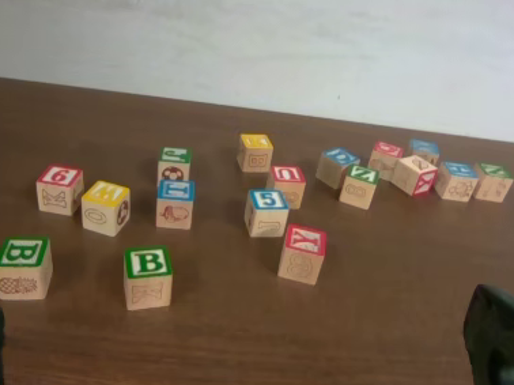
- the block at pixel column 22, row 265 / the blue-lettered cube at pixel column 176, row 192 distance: 13.3 cm
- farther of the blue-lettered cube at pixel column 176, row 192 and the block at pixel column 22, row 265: the blue-lettered cube
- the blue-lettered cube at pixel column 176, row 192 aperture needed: 2.9 cm
